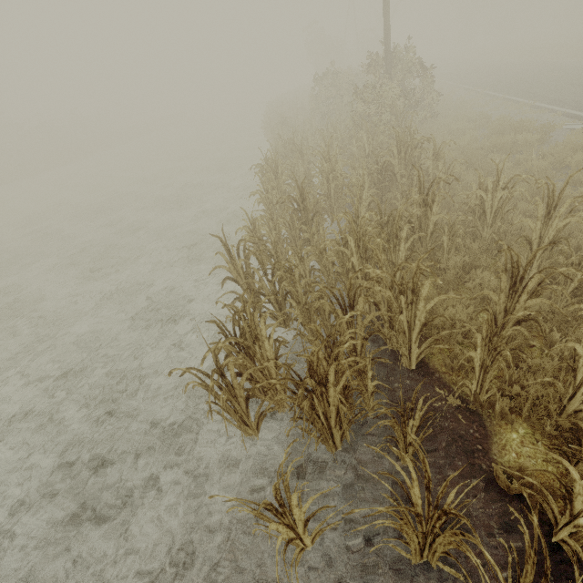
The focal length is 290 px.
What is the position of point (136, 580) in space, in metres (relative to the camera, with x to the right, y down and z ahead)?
(-1.64, 3.05, 3.07)

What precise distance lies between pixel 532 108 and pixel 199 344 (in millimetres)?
17297

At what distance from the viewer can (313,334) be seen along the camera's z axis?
481 centimetres

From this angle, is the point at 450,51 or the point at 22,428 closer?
the point at 22,428

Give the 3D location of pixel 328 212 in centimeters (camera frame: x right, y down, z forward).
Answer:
(108, -232, 857)

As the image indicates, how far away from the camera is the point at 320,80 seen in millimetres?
17234

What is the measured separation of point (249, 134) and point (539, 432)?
30660 millimetres

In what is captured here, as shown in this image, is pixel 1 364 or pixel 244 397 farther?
pixel 1 364

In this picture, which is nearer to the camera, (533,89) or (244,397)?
(244,397)

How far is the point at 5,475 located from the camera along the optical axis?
437 centimetres

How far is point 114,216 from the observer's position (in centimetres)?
1428

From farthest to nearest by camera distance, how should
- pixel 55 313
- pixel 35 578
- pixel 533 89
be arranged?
1. pixel 533 89
2. pixel 55 313
3. pixel 35 578

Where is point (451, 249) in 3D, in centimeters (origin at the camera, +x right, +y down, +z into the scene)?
(289, -77, 527)

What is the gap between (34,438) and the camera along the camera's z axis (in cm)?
479

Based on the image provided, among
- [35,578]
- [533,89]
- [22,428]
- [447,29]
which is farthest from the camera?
[447,29]

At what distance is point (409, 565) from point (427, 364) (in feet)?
7.54

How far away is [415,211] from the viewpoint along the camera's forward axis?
5.31 m

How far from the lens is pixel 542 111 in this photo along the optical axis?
12.3 meters

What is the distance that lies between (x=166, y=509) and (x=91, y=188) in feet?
82.9

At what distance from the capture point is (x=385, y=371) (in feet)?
14.1

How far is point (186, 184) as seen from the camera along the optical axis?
16688 mm

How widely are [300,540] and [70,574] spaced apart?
2707 millimetres
